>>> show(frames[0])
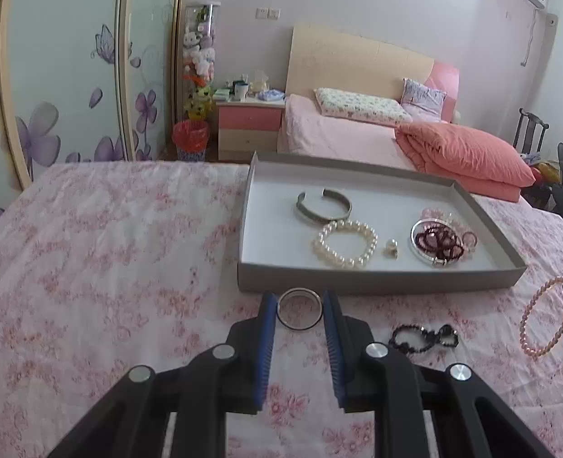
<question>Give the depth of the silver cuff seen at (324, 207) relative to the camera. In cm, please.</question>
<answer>About 33.4 centimeters</answer>
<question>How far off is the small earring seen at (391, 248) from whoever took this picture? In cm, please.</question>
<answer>About 28.0 centimeters</answer>
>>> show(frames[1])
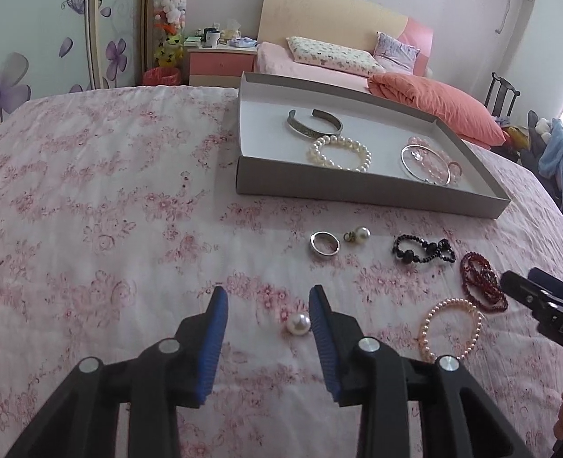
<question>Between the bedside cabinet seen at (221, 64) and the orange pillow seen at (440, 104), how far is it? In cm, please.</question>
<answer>About 136.9 centimeters</answer>
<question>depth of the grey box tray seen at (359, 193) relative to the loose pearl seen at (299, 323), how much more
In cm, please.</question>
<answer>About 7.5 centimeters</answer>
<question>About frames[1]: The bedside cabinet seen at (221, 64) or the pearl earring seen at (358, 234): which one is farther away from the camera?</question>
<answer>The bedside cabinet</answer>
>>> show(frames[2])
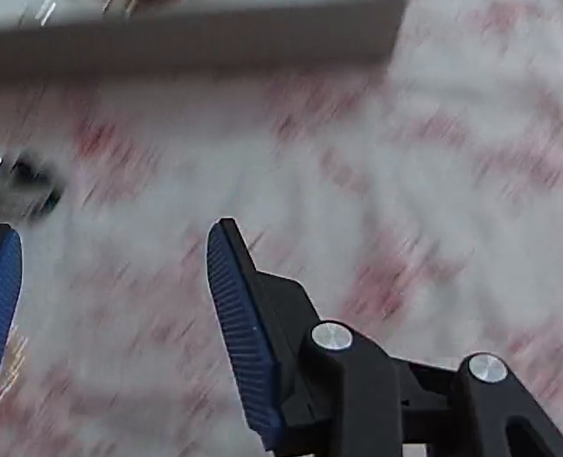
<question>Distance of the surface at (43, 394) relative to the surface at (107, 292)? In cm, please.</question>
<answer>About 3.7 centimeters</answer>
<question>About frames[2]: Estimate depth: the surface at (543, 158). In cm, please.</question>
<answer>About 19.8 centimeters</answer>
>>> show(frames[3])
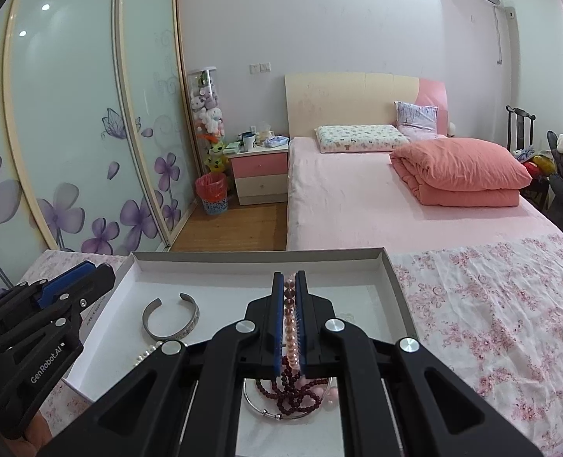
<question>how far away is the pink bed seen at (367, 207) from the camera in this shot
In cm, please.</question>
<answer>About 96.7 centimeters</answer>
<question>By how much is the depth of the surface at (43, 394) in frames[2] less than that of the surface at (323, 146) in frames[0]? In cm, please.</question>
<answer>113.9 centimeters</answer>
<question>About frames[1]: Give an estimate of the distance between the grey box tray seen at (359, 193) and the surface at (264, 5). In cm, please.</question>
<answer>About 203.3 centimeters</answer>
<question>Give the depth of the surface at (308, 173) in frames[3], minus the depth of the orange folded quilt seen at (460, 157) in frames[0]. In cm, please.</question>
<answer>27.4 centimeters</answer>
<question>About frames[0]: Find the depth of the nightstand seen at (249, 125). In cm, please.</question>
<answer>About 183.7 centimeters</answer>
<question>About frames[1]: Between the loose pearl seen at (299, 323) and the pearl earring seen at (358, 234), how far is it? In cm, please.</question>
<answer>About 8.5 centimeters</answer>
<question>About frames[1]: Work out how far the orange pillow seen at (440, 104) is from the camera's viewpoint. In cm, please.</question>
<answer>About 102.8 centimeters</answer>
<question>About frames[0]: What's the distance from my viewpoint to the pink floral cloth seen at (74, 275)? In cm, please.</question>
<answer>About 21.1 centimeters</answer>
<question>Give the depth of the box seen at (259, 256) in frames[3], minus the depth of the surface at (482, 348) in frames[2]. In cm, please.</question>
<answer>11.3 centimeters</answer>
